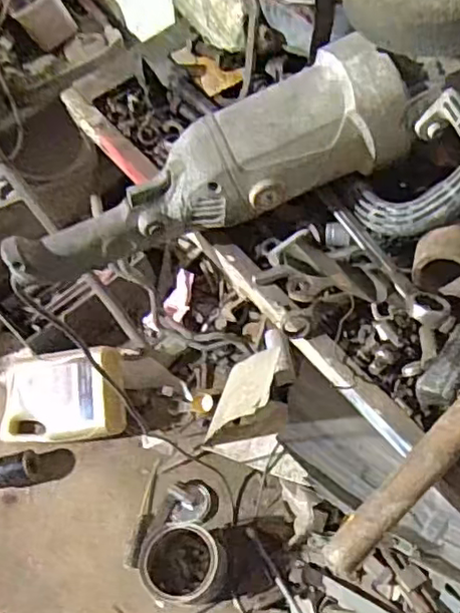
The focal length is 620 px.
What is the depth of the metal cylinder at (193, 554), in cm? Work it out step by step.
Edge pixels: (137, 565), (228, 565)
True size ≈ 19.3 cm
Apparent size = 228 - 137 = 91 px
Distance from the camera = focal length · true size / apparent size = 620 · 19.3 / 91 = 131.5 cm
